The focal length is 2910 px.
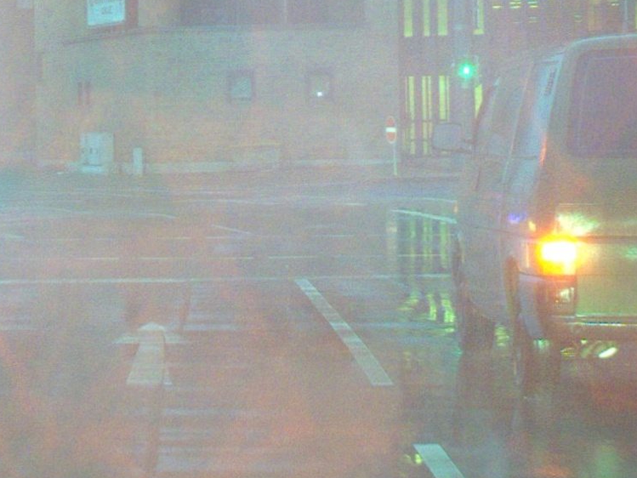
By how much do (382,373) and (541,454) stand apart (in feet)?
2.91

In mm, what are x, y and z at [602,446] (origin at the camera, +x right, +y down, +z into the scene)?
(1414, 1026, 14552)

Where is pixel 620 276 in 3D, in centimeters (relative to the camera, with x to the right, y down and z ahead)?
(150, 19, 1451)

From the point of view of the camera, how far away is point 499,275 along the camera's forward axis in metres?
14.5

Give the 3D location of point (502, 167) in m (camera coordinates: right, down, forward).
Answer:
(0.92, -0.35, 14.57)

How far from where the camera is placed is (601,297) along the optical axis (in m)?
14.4

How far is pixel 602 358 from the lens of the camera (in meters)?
14.7

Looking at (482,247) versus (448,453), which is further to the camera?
(482,247)

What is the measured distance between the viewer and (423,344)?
574 inches

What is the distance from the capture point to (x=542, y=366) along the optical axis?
14.5m

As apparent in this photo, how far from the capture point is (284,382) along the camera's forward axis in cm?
1454

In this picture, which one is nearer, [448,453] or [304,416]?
[448,453]

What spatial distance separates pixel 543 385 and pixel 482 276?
0.63 metres

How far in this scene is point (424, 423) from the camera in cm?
1463

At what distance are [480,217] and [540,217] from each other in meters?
0.30

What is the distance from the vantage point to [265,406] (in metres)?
14.7

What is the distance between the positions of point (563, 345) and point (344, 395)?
112cm

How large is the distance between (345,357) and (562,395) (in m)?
1.10

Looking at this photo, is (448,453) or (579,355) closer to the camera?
(448,453)

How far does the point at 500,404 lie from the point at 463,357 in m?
0.29

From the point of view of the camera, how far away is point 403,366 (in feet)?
47.5
